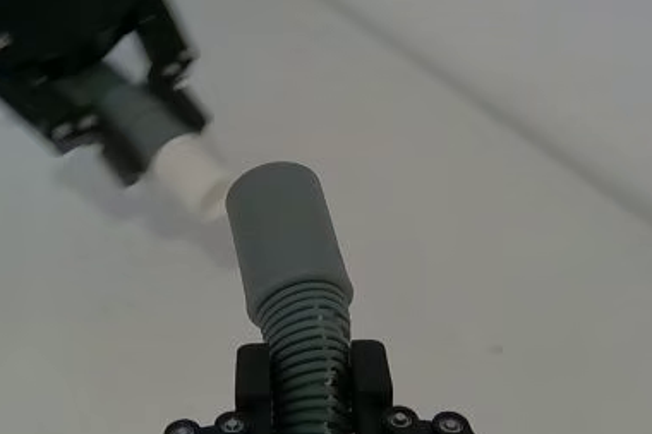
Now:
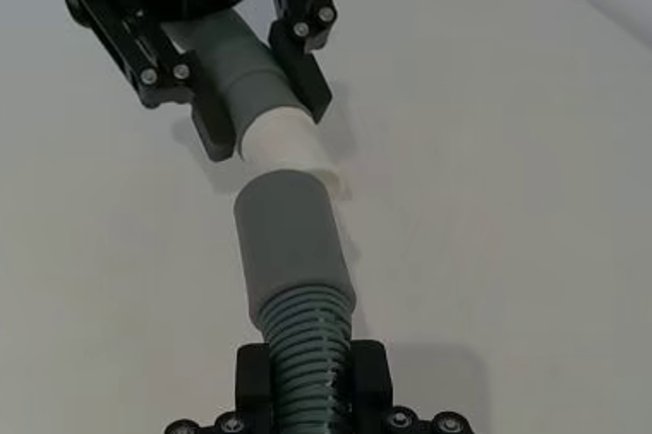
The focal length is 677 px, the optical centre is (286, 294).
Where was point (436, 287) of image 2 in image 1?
hidden
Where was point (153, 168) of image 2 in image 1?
[3, 219]
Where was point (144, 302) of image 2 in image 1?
[3, 347]
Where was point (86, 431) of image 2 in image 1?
out of view
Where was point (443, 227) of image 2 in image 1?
hidden
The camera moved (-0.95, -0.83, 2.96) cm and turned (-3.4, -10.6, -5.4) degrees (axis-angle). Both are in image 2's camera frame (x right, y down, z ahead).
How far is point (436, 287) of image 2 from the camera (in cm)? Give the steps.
Same point in image 1: hidden, so can't triangulate
Depth: about 31.6 cm
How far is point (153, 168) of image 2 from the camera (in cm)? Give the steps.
Same point in image 1: (3, 219)
Lens distortion: small
Without the rotation = (3, 219) rotated by (3.4, 10.6, 5.4) degrees = (149, 164)
Disparity in x = 149 - 153 = -4 px, too small to triangulate
Depth: about 37.1 cm
